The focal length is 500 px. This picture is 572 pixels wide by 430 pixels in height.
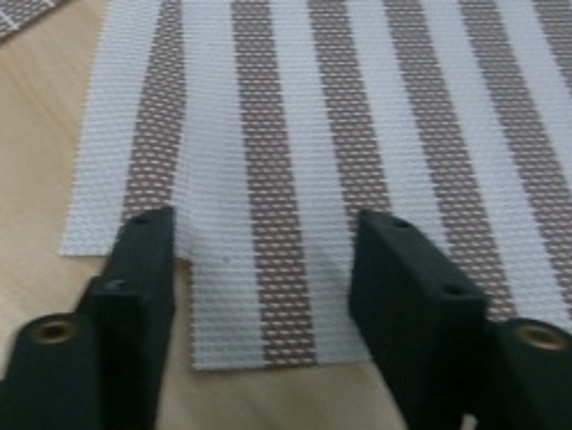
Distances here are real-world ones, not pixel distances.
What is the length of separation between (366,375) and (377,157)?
0.06 metres

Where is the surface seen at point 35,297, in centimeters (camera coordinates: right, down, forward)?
(-5.6, 1.9, 10.5)

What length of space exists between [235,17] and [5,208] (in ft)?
0.28

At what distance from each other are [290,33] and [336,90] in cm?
2.4

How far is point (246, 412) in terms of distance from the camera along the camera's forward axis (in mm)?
103

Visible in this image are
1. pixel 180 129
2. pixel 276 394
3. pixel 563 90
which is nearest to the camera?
pixel 276 394

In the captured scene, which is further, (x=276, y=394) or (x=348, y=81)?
(x=348, y=81)

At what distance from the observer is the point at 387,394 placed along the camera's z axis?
110mm

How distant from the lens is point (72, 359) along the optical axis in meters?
0.06

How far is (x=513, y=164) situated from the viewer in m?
0.14

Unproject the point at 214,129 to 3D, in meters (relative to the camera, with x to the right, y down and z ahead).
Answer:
(-0.019, -0.022, 0.130)

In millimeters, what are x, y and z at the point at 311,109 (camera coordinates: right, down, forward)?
(6, -29, 138)

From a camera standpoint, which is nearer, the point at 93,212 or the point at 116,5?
the point at 93,212

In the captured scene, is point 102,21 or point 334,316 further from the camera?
point 102,21

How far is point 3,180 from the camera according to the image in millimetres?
115

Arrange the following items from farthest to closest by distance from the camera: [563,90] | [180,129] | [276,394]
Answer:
[563,90] → [180,129] → [276,394]

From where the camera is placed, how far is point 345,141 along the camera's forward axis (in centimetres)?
13.5

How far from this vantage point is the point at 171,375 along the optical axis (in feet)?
0.34

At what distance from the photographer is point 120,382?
0.07m

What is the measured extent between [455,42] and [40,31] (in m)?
0.12

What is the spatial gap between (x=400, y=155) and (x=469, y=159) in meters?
0.02

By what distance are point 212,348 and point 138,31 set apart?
93 mm

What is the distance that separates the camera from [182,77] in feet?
0.45
